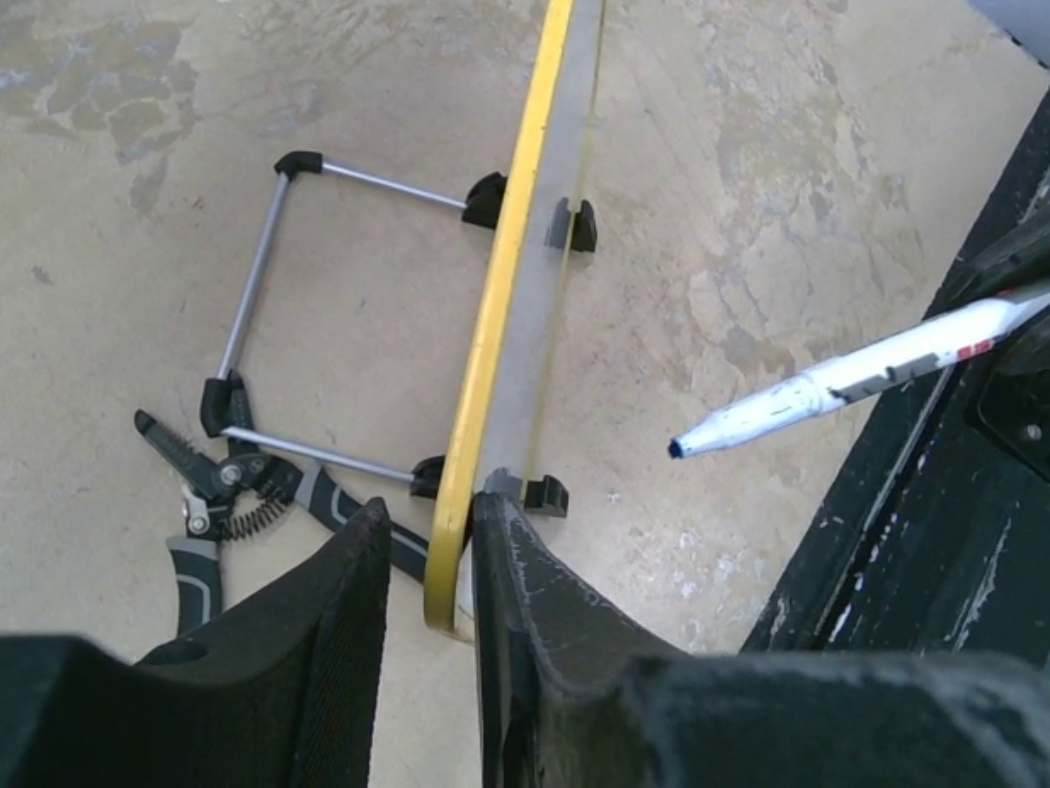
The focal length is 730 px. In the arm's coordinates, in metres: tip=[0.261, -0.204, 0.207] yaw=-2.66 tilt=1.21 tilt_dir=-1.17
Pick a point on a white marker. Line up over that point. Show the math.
White marker: at (964, 332)
Going straight down, the gripper lands at: (441, 505)
Gap right in the picture ≈ 0.099 m
Gap up in the picture ≈ 0.032 m
Picture right, in the arm's axes = (cos(yaw), sin(yaw)) = (cos(-2.66), sin(-2.66)) = (-0.886, -0.463)
Picture up, in the arm's axes = (-sin(yaw), cos(yaw)) = (0.463, -0.886)
Move = gap right × picture right + gap up × picture up = 0.099 × (-0.886, -0.463) + 0.032 × (0.463, -0.886) = (-0.073, -0.074) m
New position = tip + move = (0.261, -0.204) + (-0.073, -0.074) = (0.188, -0.278) m
Distance to move = √((-0.073)² + (-0.074)²) = 0.104 m
Lined up to begin with (within 0.02 m)? 0.104 ≥ 0.02, so no
